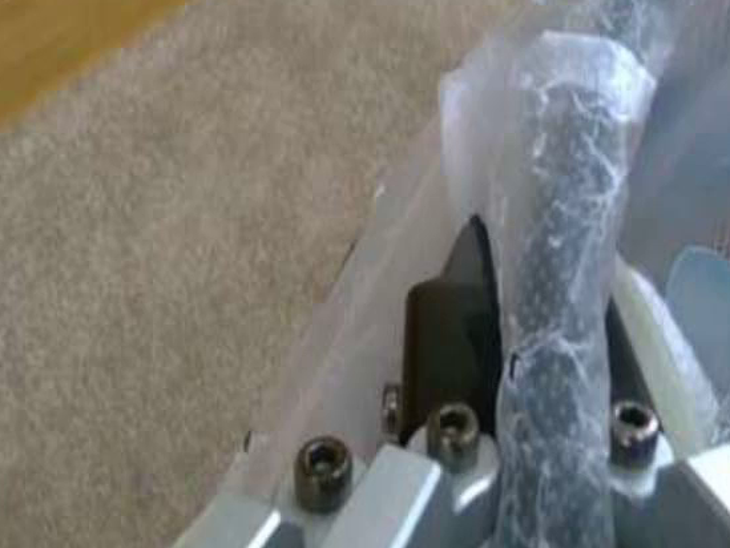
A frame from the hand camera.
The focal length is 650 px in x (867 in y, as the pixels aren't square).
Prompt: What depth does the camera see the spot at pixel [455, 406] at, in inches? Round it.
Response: approx. 4 in

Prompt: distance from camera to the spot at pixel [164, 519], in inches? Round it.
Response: approx. 16 in

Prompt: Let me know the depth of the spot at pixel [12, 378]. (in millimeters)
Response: approx. 446 mm

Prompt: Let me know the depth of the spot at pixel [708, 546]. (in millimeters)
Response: approx. 75 mm

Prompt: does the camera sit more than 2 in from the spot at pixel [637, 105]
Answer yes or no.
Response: yes

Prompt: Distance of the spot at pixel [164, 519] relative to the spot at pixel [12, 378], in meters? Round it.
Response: approx. 0.13 m

